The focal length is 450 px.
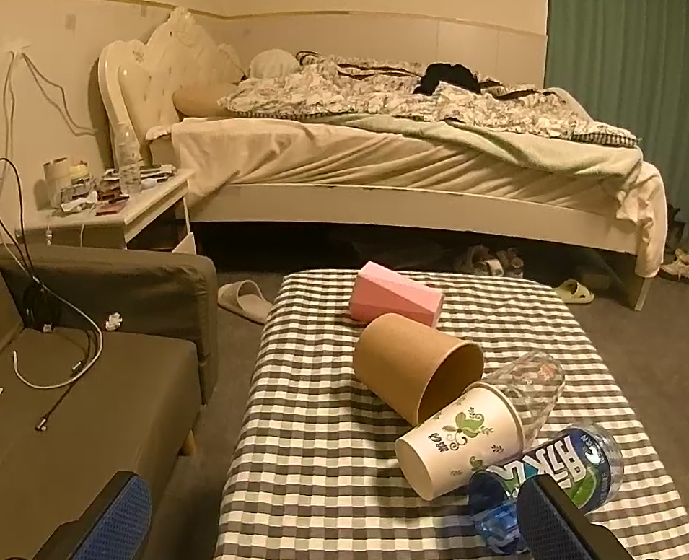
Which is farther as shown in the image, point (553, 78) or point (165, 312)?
point (553, 78)

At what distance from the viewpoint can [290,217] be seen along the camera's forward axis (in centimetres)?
153.7

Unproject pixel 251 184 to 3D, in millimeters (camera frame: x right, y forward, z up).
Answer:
(-316, 1492, 336)

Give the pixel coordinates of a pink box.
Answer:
[395,304]

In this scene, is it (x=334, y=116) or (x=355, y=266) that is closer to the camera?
(x=334, y=116)

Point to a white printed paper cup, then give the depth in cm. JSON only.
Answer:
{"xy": [458, 441], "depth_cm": 28.8}

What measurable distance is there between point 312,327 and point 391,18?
2.66 meters

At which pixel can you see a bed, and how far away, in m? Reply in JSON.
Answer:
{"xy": [407, 159], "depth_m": 1.444}

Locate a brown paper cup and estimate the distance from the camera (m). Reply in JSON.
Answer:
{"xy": [413, 364], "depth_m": 0.345}

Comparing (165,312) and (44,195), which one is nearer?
(165,312)

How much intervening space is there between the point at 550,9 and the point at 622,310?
2144 mm

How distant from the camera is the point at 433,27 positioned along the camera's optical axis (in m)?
2.49

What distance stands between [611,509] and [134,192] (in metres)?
1.26

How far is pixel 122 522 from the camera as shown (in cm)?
8.2

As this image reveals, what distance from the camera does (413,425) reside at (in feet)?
1.16

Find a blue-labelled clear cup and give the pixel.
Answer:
(589, 460)

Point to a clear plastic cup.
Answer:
[527,378]

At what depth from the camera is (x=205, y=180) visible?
1.48 metres

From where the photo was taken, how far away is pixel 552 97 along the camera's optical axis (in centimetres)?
198.0

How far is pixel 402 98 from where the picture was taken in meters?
1.57

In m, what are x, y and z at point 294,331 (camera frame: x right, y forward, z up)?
(-0.055, 0.490, -0.057)

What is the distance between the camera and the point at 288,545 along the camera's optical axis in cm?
26.4

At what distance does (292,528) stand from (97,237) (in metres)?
0.97
